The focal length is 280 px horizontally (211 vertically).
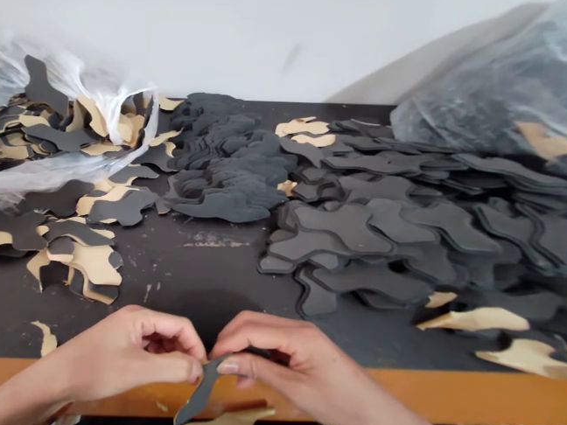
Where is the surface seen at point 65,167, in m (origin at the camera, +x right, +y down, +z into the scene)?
(-0.263, -0.075, 0.275)

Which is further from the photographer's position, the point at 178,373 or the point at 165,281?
the point at 165,281

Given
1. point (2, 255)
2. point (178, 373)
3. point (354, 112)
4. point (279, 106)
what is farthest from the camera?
point (354, 112)

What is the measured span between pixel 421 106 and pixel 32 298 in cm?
66.3

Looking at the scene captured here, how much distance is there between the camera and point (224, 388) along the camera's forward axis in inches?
8.96

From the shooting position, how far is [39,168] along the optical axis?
24.4cm

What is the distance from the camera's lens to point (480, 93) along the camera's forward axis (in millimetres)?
448

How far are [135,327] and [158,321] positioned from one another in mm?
19

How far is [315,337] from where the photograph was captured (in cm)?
22.6

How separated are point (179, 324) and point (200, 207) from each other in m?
0.169

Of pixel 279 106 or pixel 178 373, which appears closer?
pixel 178 373

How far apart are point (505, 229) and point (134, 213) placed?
0.393m

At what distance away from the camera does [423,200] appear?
0.382 metres

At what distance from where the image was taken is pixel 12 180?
0.692 ft

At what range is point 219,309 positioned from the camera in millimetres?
299

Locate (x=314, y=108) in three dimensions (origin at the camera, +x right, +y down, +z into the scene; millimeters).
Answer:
(53, -263, 576)

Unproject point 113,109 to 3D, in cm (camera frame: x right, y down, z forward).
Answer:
(-19.3, -16.4, 27.7)

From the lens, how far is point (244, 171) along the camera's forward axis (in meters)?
0.359

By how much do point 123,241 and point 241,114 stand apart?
0.303m

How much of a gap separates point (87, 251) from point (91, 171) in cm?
15.3

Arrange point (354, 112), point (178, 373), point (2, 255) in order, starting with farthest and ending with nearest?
point (354, 112)
point (2, 255)
point (178, 373)

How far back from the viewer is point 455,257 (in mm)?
350

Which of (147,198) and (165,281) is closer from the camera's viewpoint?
(165,281)
